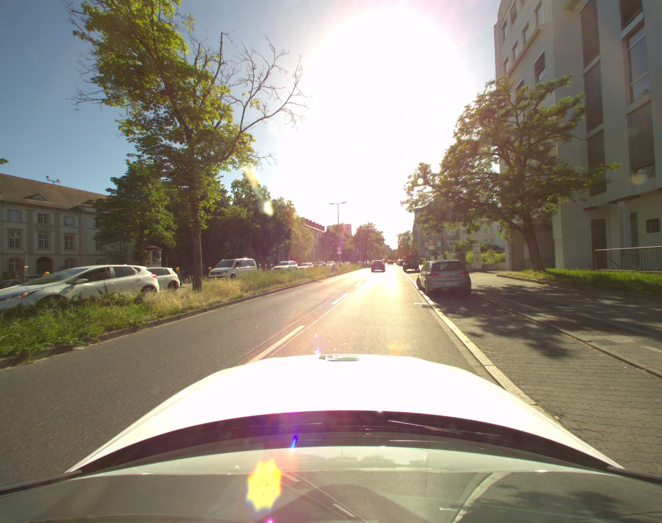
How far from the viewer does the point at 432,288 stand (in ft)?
33.1

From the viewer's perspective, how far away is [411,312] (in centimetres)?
733

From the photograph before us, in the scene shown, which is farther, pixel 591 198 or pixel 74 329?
pixel 591 198

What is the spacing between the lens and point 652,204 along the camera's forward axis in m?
11.9

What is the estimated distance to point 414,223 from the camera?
1561 centimetres

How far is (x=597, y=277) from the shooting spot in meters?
9.56

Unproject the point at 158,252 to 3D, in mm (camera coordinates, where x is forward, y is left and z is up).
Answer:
(27525, 19692, 766)

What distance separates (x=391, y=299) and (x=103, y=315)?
27.6ft

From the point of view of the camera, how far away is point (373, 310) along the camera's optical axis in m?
7.71

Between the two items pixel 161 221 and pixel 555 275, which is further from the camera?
pixel 161 221

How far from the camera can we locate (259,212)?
4554 centimetres

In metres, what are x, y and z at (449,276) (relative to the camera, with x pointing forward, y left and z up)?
(9.91, -4.56, -0.67)

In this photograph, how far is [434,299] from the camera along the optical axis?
9.46 meters

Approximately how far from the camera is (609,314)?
5.62m

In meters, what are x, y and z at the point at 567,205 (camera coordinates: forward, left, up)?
(14.61, -13.69, 3.20)

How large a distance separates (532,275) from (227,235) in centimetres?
3574

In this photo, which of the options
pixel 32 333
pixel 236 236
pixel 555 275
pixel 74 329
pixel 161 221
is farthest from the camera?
pixel 236 236

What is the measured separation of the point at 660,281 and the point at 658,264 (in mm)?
6898

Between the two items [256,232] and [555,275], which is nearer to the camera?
[555,275]

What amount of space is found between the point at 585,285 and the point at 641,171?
24.7 feet

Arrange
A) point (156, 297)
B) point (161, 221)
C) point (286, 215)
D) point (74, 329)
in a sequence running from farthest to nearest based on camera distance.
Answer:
point (286, 215)
point (161, 221)
point (156, 297)
point (74, 329)

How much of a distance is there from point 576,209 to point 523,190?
12.3ft

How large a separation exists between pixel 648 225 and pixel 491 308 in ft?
40.1
